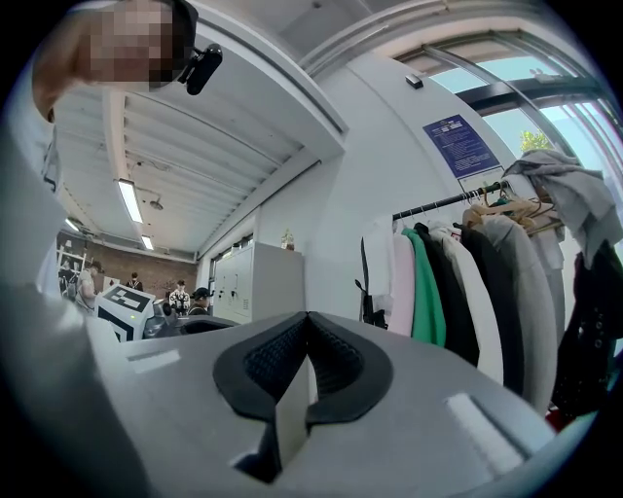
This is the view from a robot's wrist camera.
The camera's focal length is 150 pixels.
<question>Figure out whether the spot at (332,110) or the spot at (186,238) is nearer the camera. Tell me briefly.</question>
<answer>Going with the spot at (332,110).</answer>
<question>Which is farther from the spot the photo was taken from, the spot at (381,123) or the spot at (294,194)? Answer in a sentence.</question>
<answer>The more distant is the spot at (294,194).</answer>
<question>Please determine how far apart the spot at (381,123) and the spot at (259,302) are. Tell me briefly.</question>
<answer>Looks like 157.7 cm.</answer>
